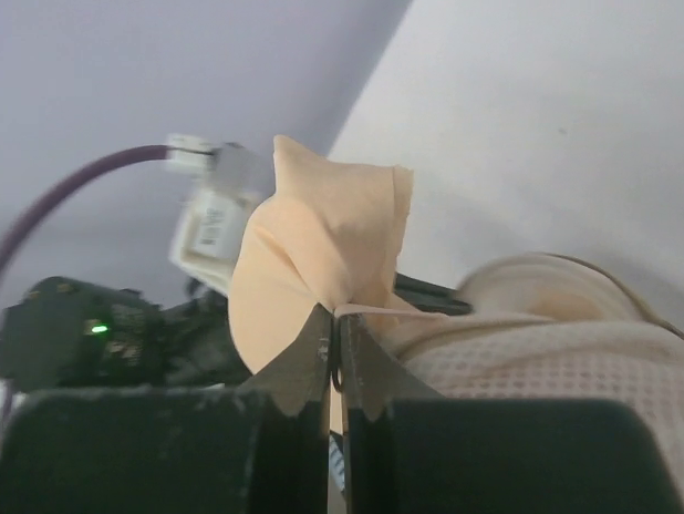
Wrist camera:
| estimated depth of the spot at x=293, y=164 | 14.0 cm. |
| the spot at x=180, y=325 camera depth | 24.8 cm. |
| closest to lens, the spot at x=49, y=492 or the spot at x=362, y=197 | The spot at x=49, y=492. |
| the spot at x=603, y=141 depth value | 34.5 cm. |
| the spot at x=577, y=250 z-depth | 34.6 cm. |
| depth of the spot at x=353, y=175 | 14.3 cm. |
